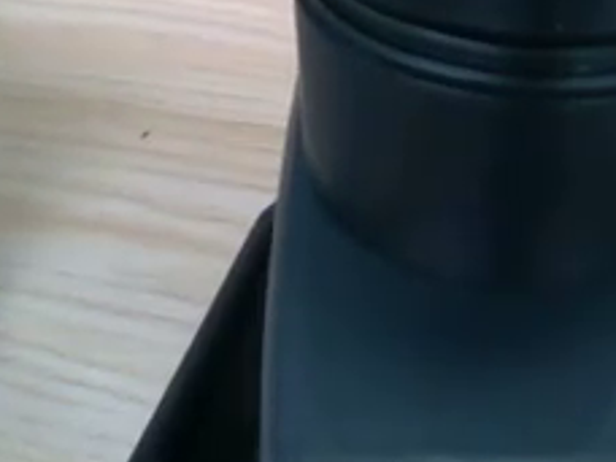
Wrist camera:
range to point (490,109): 2.4 inches.
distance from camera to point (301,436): 2.5 inches.
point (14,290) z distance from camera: 8.4 inches.
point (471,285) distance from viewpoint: 2.8 inches.
